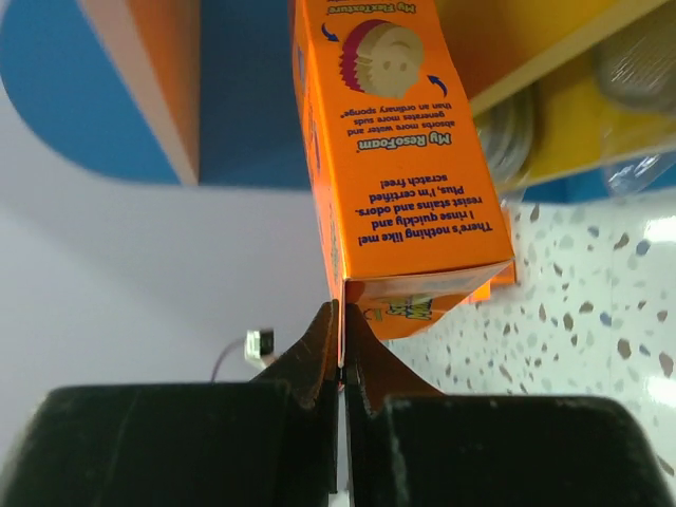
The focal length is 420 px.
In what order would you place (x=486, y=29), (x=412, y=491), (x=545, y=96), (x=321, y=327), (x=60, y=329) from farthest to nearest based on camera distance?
(x=60, y=329) → (x=545, y=96) → (x=486, y=29) → (x=321, y=327) → (x=412, y=491)

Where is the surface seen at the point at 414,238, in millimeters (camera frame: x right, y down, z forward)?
(16, -5, 97)

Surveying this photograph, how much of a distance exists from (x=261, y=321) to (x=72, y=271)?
39.9cm

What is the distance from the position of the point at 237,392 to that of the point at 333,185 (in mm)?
72

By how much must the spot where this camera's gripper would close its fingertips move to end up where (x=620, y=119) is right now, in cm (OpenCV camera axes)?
(16.1, -10.0, 9.0)

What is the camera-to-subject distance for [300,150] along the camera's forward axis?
37.0 centimetres

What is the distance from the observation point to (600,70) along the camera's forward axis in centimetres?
19.7

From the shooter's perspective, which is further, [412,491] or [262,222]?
[262,222]

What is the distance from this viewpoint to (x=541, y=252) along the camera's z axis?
1.659 ft

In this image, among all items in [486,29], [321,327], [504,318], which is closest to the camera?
[321,327]

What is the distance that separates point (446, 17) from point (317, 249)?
0.81 metres

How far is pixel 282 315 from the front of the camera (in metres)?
0.96

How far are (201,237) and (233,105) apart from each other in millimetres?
601

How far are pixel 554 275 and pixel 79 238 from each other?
2.851 ft

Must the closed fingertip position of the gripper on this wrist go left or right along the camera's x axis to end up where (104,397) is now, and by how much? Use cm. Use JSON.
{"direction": "left", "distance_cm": 1.8}

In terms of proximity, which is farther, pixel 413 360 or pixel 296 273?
pixel 296 273

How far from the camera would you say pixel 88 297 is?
2.788ft

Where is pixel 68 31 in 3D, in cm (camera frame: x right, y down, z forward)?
(-21.5, -17.7, 31.8)

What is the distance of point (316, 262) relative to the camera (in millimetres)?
980

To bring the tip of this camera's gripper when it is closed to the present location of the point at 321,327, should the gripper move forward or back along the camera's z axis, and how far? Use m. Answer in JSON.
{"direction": "back", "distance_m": 0.036}

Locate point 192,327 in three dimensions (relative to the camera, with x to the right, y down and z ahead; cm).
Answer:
(-33.7, 14.9, 90.7)

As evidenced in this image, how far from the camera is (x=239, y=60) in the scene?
35.6cm

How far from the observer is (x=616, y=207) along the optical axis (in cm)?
40.7

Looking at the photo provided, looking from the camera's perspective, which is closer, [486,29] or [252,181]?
[486,29]

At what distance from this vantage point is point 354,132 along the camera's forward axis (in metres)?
0.10

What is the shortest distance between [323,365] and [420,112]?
68 millimetres

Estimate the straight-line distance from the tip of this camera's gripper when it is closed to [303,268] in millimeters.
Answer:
828
